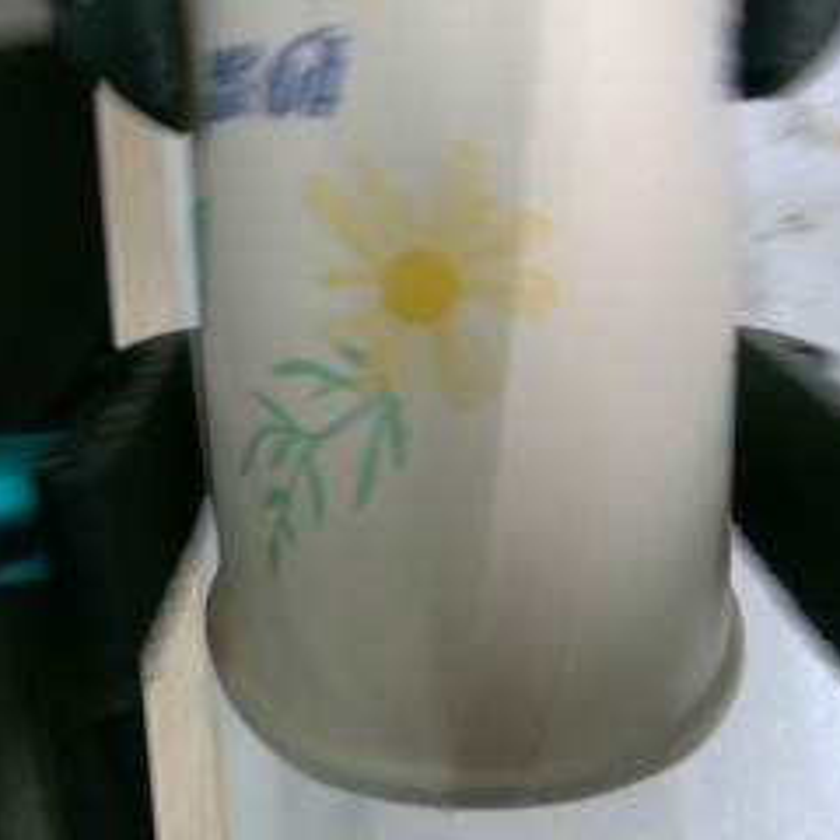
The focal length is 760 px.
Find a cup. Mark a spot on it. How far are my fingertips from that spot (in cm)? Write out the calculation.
Where the fingertips would meet: pixel (458, 463), depth ≈ 11.2 cm
Cup: pixel (463, 404), depth ≈ 7.8 cm
Ahead = object depth - fingertip depth = 7.8 - 11.2 = -3.4 cm
Right of the fingertips ≈ -0.2 cm
Down from the fingertips ≈ -0.8 cm
Straight-line distance = √(ahead² + right² + down²) = √((-3.4)² + (-0.2)² + (-0.8)²) = 3.5 cm
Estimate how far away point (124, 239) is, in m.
0.189
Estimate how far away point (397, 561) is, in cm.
8.2
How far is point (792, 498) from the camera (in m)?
0.090
